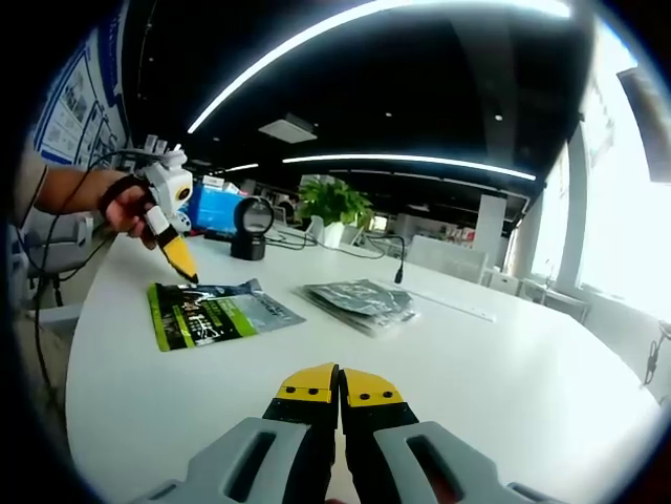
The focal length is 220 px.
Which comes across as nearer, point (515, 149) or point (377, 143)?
point (515, 149)

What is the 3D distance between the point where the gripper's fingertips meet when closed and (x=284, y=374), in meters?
0.065

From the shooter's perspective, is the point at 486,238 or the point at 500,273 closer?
the point at 500,273

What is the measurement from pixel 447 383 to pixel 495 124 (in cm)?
340.1

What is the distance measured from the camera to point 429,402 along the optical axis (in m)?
0.133

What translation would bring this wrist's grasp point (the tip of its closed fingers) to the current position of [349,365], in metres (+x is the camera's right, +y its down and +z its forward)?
(-0.010, 0.034, 0.042)

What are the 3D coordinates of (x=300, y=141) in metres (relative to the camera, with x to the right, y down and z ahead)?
(-1.021, -2.512, 4.206)

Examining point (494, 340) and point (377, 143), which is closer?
point (494, 340)

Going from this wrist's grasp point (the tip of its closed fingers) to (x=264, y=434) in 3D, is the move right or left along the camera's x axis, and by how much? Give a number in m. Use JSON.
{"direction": "left", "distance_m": 0.037}

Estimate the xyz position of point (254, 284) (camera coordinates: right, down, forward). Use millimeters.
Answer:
(-130, 35, 288)

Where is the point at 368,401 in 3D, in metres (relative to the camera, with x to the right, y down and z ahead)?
(0.008, 0.055, 0.073)

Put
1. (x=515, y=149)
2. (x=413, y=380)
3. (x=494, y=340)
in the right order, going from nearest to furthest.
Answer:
(x=413, y=380) < (x=494, y=340) < (x=515, y=149)

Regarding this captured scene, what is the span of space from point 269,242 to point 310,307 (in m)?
0.532

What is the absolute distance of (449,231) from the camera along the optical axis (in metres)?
5.029

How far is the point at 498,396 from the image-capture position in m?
0.136

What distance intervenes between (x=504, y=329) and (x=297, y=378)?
1.356 ft

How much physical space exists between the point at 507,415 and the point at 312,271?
0.440m

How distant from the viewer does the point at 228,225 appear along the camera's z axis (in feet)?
2.376

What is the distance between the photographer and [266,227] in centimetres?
46.4

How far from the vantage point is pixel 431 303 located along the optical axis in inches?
16.69

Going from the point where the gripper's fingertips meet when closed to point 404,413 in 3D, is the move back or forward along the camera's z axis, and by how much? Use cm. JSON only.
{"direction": "back", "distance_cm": 6.3}

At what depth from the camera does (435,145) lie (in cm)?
335.3

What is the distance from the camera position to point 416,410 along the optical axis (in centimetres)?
12.4

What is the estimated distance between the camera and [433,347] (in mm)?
236

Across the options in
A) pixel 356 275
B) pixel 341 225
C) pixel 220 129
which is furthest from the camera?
pixel 220 129

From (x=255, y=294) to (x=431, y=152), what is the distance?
14.126ft

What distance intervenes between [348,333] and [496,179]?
5086 millimetres
